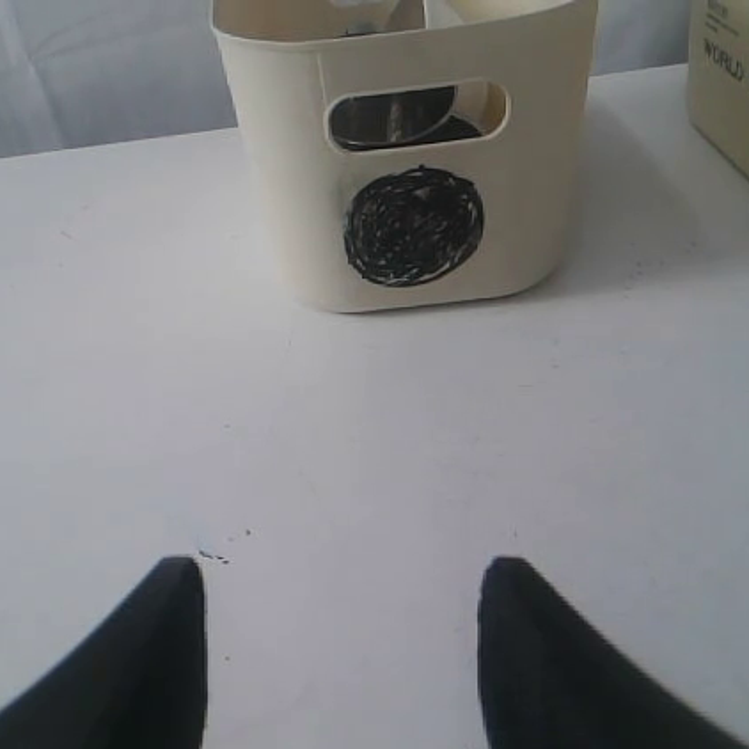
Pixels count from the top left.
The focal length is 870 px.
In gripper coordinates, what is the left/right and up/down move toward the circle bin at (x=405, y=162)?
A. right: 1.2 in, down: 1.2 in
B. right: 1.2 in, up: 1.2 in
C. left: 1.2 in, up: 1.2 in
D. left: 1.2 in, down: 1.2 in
B

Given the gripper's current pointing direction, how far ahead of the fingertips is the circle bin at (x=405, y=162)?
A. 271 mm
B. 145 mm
A

